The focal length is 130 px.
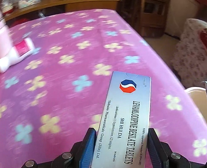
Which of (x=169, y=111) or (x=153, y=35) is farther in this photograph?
(x=153, y=35)

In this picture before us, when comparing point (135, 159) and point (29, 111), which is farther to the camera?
point (29, 111)

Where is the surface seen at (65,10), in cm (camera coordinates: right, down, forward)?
(-40.6, -75.9, 113.4)

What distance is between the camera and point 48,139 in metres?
0.177

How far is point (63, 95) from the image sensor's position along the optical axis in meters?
0.237

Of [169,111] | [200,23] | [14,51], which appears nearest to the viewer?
[169,111]

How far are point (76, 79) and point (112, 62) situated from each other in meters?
0.096

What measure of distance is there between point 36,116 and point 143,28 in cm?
136.0

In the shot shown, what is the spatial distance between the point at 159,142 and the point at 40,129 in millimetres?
184

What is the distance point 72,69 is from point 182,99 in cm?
25.2

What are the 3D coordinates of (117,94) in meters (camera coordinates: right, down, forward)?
(0.014, 0.011, 0.130)

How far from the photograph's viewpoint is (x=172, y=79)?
0.919ft

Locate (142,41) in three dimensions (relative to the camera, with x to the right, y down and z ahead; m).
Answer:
(0.120, -0.139, 0.391)

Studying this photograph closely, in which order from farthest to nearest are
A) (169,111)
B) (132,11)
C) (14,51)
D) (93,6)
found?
(132,11), (93,6), (14,51), (169,111)

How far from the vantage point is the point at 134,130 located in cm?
10.6

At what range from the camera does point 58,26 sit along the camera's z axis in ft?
1.503

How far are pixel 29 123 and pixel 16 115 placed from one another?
0.040 meters

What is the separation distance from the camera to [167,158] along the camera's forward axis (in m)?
0.064

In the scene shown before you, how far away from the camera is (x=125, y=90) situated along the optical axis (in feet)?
0.434

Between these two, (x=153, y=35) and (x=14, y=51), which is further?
(x=153, y=35)

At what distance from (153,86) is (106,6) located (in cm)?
127.8

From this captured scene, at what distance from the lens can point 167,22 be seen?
4.394 ft

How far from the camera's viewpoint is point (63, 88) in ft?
0.815
